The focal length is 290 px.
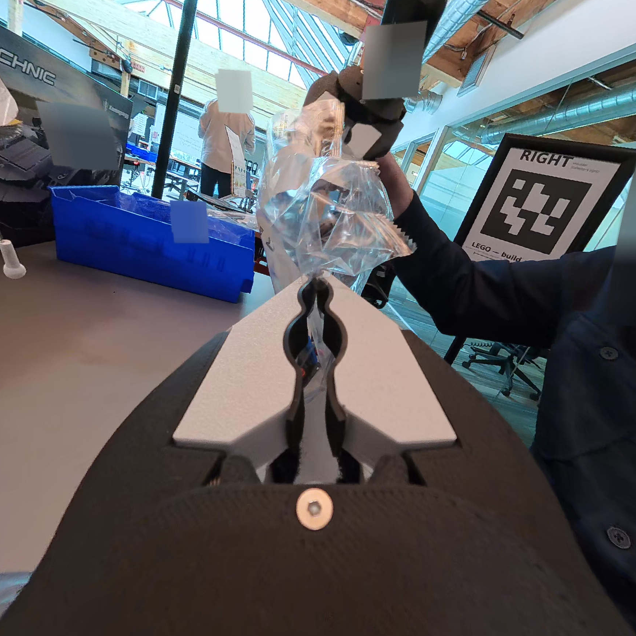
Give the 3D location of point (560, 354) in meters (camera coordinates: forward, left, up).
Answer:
(0.352, -0.286, -0.042)

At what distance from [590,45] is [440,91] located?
268.4cm

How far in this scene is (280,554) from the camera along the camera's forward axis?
0.046 m

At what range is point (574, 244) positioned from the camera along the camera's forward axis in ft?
1.999

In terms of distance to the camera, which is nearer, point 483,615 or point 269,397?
point 483,615

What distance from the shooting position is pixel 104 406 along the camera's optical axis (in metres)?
0.239

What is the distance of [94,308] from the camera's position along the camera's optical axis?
35.2 centimetres

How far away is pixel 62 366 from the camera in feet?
0.854

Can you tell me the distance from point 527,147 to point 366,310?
78.4cm

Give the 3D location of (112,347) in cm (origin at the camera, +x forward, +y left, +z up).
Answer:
(30.4, 21.3, -2.9)

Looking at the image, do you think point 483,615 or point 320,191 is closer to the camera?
point 483,615

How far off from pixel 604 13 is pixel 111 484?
3.444 m

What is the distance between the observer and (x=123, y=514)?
0.175ft

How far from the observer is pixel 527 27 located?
2.650 metres

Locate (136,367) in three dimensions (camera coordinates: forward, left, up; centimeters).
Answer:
(28.9, 17.8, -4.7)

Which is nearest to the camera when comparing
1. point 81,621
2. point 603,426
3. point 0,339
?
point 81,621

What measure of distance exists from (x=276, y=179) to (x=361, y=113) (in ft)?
0.630

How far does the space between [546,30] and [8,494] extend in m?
4.002

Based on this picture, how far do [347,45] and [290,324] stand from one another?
5.202 m

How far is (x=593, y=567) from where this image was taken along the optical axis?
10.14 inches

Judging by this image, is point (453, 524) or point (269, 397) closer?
point (453, 524)

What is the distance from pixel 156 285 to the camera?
1.538 ft

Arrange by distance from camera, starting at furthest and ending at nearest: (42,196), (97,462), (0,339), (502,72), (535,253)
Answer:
(502,72), (535,253), (42,196), (0,339), (97,462)
